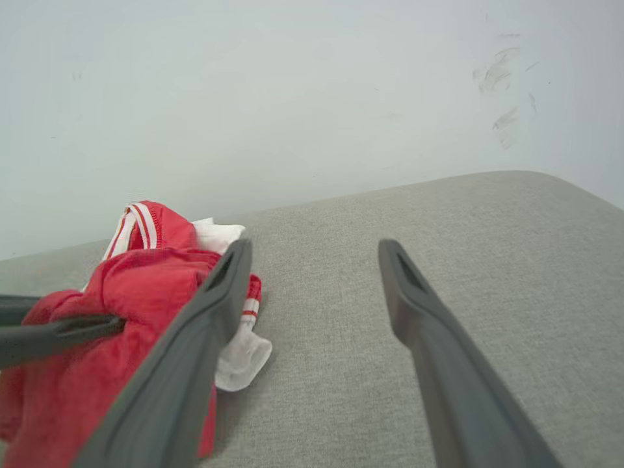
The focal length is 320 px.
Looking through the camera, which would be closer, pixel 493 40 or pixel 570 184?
pixel 570 184

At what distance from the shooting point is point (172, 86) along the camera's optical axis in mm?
559

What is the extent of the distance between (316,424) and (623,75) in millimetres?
797

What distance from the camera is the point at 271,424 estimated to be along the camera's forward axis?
0.194 metres

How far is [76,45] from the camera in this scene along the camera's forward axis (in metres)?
0.526

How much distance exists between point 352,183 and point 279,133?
0.175 m

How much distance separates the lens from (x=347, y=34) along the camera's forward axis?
52.5cm

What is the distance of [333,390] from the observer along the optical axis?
206mm

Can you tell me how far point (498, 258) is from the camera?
286 millimetres

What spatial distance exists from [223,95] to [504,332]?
1.822 feet

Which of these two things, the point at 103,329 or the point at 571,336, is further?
the point at 571,336

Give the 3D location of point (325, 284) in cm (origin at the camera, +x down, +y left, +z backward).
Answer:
(4.6, -1.2, -29.0)

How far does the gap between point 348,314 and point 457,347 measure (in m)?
0.191

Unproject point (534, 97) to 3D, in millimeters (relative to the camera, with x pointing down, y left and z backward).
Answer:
(-255, -414, -574)

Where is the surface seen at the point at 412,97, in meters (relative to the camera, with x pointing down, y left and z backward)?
(-0.248, -0.183, -0.572)

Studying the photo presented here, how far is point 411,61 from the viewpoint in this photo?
54.5cm

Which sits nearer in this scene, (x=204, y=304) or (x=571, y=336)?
(x=204, y=304)

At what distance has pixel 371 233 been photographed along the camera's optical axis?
35.1cm

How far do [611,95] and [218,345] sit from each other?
32.51 inches

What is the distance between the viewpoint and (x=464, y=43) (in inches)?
20.96

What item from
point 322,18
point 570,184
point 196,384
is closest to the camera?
point 196,384

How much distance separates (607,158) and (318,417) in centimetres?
79.6

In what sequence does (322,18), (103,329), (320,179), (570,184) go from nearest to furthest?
(103,329) < (570,184) < (322,18) < (320,179)
